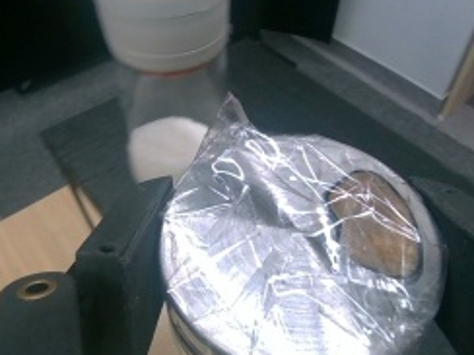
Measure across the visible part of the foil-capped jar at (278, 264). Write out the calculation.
Real span ≈ 5.5 cm
Edge pixels: (164, 216), (425, 327)
Apparent span = √((425 - 164)² + (327 - 216)²) = 284 px
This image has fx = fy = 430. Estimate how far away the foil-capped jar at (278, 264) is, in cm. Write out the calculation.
Distance = focal length · real span / apparent span = 430 · 5.5 / 284 = 8.3 cm
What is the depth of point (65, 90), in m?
1.69
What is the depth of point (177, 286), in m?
0.08
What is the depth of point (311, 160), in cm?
10.2
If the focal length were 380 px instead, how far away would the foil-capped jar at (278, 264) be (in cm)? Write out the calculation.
Distance = focal length · real span / apparent span = 380 · 5.5 / 284 = 7.4 cm
